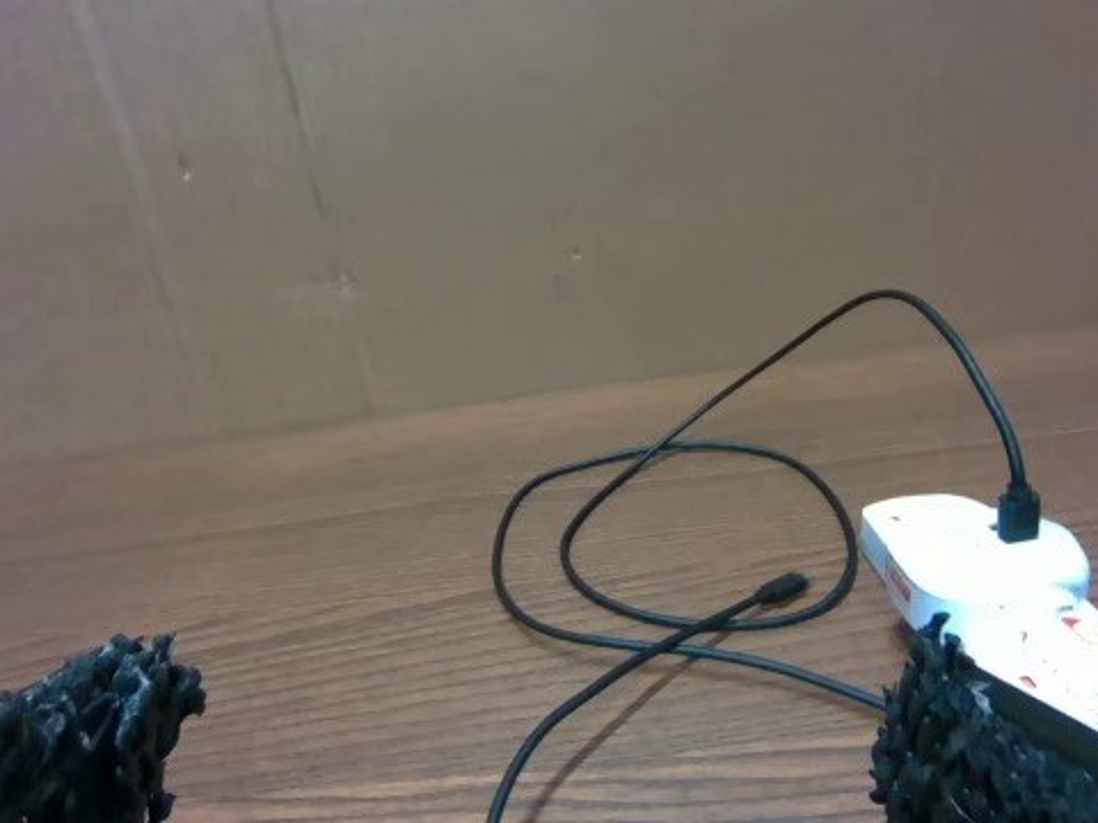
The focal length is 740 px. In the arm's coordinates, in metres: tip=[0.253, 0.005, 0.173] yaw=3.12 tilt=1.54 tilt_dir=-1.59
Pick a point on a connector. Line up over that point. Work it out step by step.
Connector: at (1019, 504)
Spot straight below the gripper: below the image
Error right in the image ≈ 0.169 m
Error up in the image ≈ 0.168 m
Image right, in the arm's axes = (cos(yaw), sin(yaw)) = (cos(3.12), sin(3.12)) = (-1.000, 0.022)
Image up, in the arm's axes = (-sin(yaw), cos(yaw)) = (-0.022, -1.000)
Move = error right · image right + error up · image up = 0.169 · (-1.000, 0.022) + 0.168 · (-0.022, -1.000) = (-0.173, -0.164) m
Target = tip + move = (0.253, 0.005) + (-0.173, -0.164) = (0.080, -0.159) m
Length of the move = √((-0.173)² + (-0.164)²) = 0.238 m
Lined up already (within 0.02 m)? 0.238 ≥ 0.02, so no
